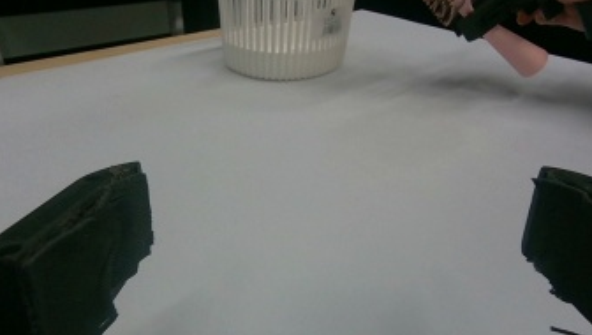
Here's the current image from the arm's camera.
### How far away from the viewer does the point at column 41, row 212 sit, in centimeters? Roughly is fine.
7 cm.

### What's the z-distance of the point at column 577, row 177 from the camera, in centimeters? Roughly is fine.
8 cm.

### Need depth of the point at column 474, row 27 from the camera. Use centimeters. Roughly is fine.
35 cm.

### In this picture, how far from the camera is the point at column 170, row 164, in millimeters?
268 mm.

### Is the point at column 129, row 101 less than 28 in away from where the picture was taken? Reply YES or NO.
YES.

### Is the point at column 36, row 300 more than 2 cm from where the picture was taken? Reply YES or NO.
YES.

